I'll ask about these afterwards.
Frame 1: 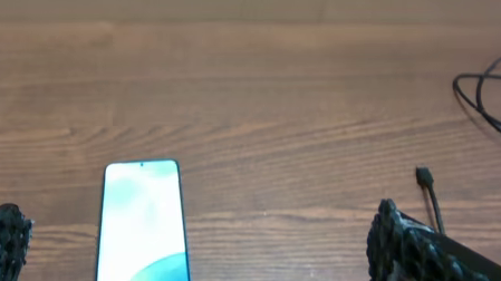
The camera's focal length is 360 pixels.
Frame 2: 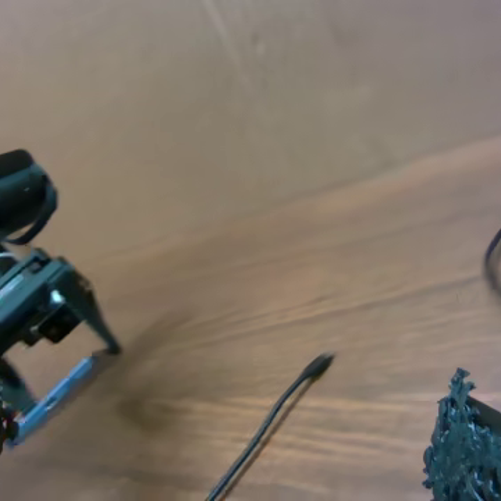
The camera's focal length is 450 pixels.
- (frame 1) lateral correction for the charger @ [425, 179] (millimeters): right by 236
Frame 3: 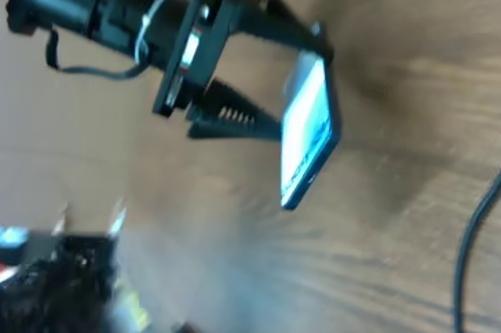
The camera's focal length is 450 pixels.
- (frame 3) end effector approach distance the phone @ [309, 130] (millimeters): 184
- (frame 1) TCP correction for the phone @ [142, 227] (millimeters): left by 53; down by 171
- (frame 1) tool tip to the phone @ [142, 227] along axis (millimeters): 164
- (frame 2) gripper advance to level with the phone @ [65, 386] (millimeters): 146
